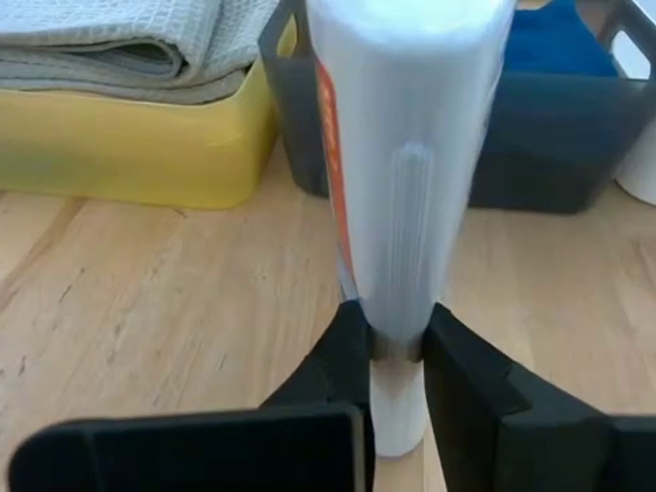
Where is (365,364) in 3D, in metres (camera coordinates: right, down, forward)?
(0.006, 0.020, 0.073)

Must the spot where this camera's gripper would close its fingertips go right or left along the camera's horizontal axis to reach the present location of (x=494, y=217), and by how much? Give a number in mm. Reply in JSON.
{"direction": "right", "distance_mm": 58}

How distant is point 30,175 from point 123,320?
0.101 meters

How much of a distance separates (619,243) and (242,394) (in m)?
0.170

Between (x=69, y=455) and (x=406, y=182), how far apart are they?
0.050m

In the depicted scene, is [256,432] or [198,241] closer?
[256,432]

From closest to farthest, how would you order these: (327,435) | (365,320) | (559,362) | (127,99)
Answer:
(327,435) < (365,320) < (559,362) < (127,99)

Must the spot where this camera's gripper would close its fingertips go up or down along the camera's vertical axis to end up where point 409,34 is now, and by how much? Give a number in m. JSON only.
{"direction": "up", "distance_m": 0.044}

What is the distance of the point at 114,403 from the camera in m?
0.152

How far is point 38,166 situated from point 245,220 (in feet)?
0.345

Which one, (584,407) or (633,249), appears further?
(633,249)

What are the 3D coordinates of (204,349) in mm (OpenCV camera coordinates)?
(-45, 38, 163)

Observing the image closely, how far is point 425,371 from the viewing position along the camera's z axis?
0.095 m

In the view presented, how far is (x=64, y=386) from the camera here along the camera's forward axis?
157mm

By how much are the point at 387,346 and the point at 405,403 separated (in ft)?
0.089

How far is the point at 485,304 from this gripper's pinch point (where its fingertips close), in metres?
0.076

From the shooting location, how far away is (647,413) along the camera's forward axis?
14.2 centimetres

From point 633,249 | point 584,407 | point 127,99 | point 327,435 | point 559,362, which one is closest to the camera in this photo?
point 327,435

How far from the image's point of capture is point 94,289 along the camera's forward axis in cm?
18.1

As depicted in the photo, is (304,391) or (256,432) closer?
(256,432)

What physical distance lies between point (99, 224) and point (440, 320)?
16.7cm

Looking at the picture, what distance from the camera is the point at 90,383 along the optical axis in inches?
6.18

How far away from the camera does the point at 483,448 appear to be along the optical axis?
0.065m

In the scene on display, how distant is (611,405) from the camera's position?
0.144 m

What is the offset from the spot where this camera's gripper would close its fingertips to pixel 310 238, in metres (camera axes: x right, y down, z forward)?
(-0.026, -0.022, 0.085)

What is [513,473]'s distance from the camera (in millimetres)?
56

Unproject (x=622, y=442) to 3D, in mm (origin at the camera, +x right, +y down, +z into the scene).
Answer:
(25, 17, 36)
